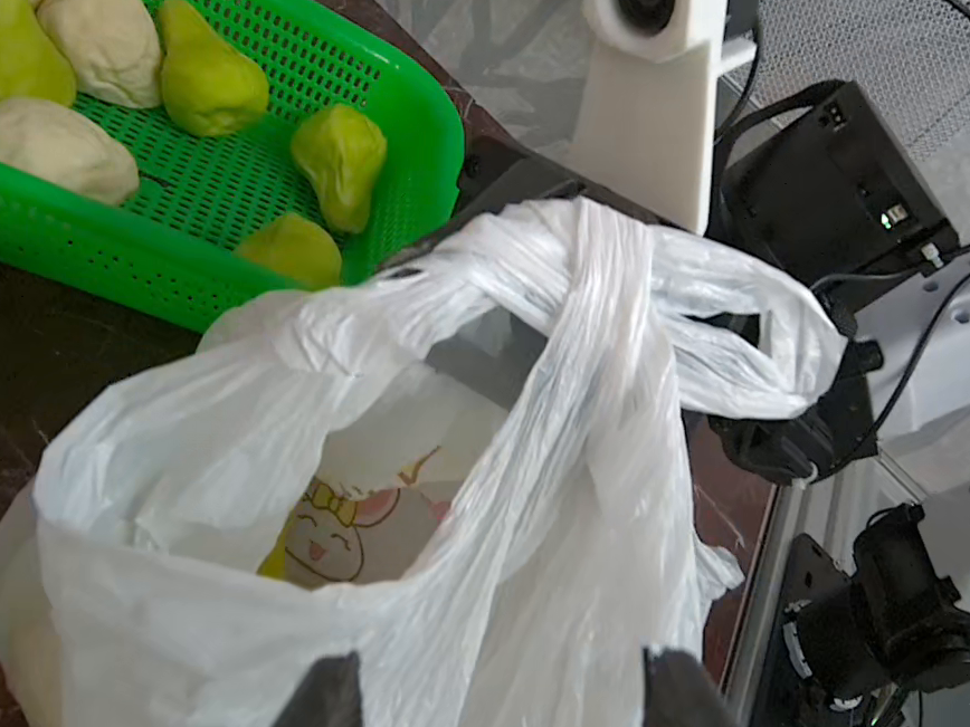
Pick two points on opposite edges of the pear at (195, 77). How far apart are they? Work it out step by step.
Physical size ≈ 6.0 cm
Edges: (166, 110), (227, 42)
Size in pixels = √((227 − 166)² + (110 − 42)²) = 91 px
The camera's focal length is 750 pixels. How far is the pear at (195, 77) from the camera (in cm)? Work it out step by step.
Distance from the camera = focal length × physical size ÷ size in pixels = 750 × 6.0 ÷ 91 = 49.5 cm
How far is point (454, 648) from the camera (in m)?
0.164
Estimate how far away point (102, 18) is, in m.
0.473
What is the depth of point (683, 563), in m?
0.177
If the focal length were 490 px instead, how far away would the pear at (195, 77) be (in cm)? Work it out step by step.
Distance from the camera = focal length × physical size ÷ size in pixels = 490 × 6.0 ÷ 91 = 32.3 cm
